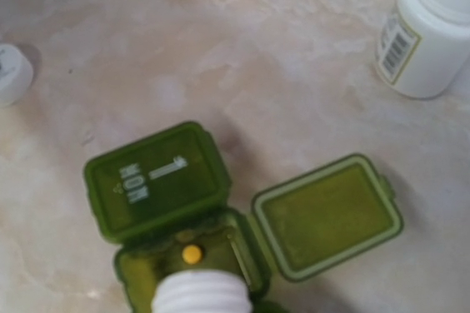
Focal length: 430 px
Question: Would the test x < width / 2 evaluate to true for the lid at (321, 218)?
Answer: no

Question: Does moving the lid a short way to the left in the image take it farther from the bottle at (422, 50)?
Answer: yes

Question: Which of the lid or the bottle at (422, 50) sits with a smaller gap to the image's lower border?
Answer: the lid

